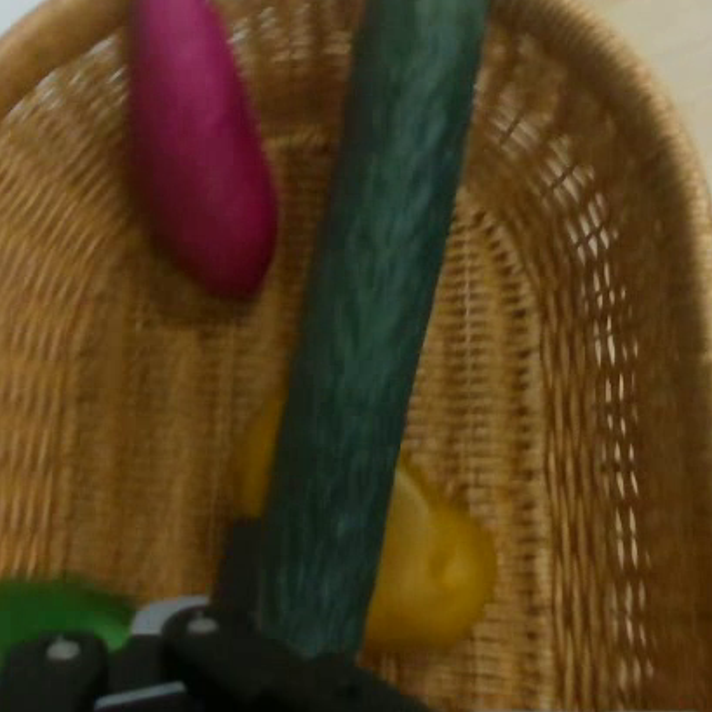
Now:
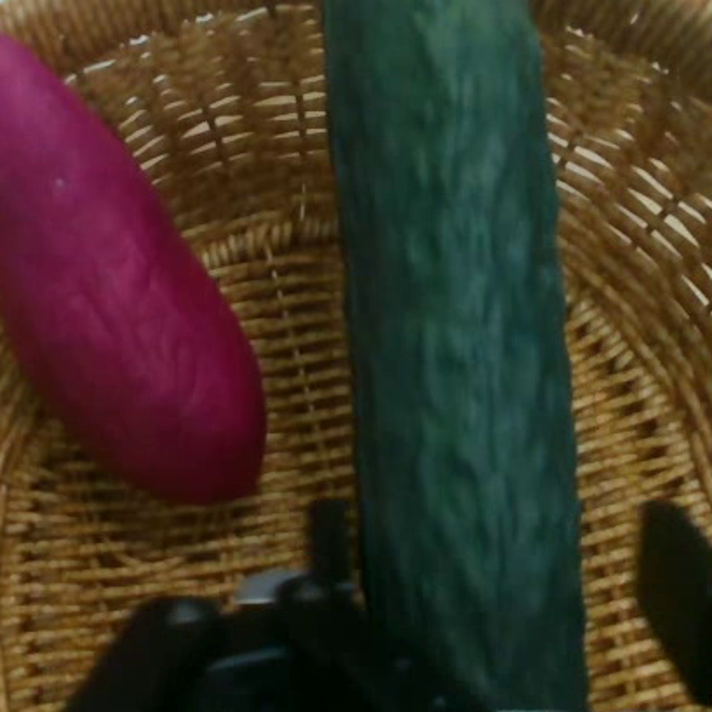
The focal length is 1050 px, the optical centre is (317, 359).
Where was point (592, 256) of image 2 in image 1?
[514, 198]
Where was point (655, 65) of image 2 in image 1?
[564, 67]
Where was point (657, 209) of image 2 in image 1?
[559, 174]
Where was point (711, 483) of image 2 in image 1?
[547, 355]
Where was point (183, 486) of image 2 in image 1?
[210, 273]
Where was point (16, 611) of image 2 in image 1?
[79, 343]
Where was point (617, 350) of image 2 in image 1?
[513, 261]
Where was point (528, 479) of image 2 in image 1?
[403, 261]
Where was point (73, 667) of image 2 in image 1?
[107, 385]
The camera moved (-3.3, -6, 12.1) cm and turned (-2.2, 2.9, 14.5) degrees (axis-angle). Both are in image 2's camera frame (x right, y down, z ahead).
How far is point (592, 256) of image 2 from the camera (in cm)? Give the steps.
Same point in image 1: (514, 198)
Lens distortion: small
With the camera's turn undone = (514, 198) rotated by (2.2, -2.9, -14.5) degrees = (410, 121)
Shift in x = 410 - 592 = -182 px
Pixels from centre = 410 - 317 = 93 px
Depth = (focal length * move right - pixels from centre * move ahead) / shift = (1050 * (-3.3) - 93 * 12.1) / (-182) = (-3465 - 1125.3) / (-182) = -4590.3 / (-182) = 25.2 cm
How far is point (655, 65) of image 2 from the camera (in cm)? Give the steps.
Same point in image 1: (564, 67)
Lens distortion: small
With the camera's turn undone = (564, 67) rotated by (2.2, -2.9, -14.5) degrees = (426, -20)
Shift in x = 426 - 655 = -229 px
Pixels from centre = 426 - 317 = 109 px
Depth = (focal length * move right - pixels from centre * move ahead) / shift = (1050 * (-3.3) - 109 * 12.1) / (-229) = (-3465 - 1318.9) / (-229) = -4783.9 / (-229) = 20.9 cm
